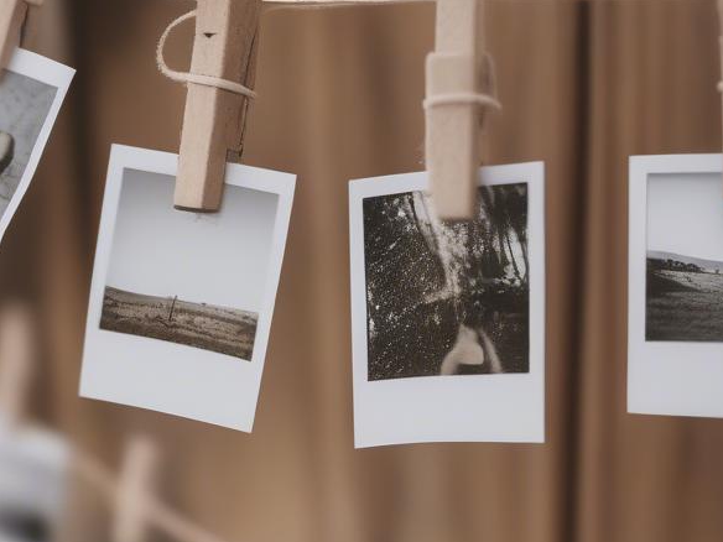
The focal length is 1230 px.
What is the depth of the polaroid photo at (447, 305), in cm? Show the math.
Opposite edges: (422, 171), (422, 445)
Actual size ~ 13.3 cm
Apparent size = 445 - 171 = 274 px
Depth = focal length * actual size / apparent size = 1230 * 13.3 / 274 = 59.7 cm
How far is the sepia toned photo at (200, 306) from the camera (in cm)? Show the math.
Opposite edges: (234, 164), (191, 420)
Actual size ~ 13.1 cm
Apparent size = sqrt((234 - 191)**2 + (420 - 164)**2) = 260 px
Depth = focal length * actual size / apparent size = 1230 * 13.1 / 260 = 62.0 cm
